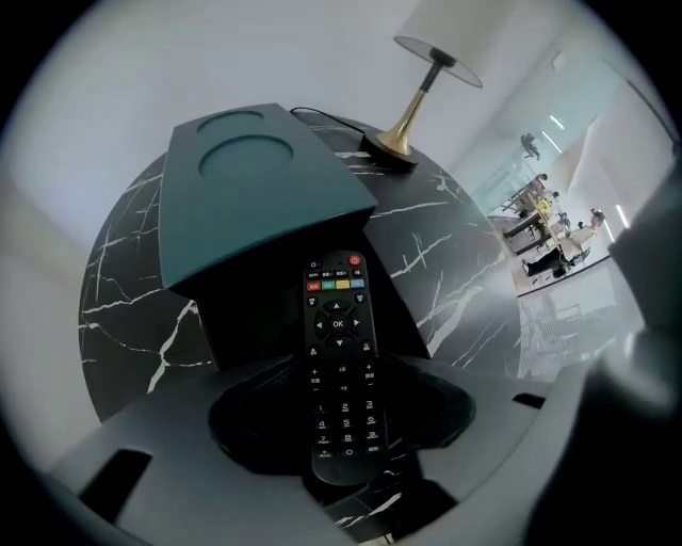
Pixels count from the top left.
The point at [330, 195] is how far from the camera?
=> 10.5 cm
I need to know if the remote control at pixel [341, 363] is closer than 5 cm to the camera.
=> nope
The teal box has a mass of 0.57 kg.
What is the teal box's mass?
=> 0.57 kg
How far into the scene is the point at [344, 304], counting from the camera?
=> 9.6 cm
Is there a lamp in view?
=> Yes, there is.
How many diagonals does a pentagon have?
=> A pentagon has five diagonals.
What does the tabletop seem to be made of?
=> Black marble with white veins
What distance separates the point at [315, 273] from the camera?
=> 10.1 cm
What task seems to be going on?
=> A gripper seems to be picking up or placing a black remote control at a teal box on a table.
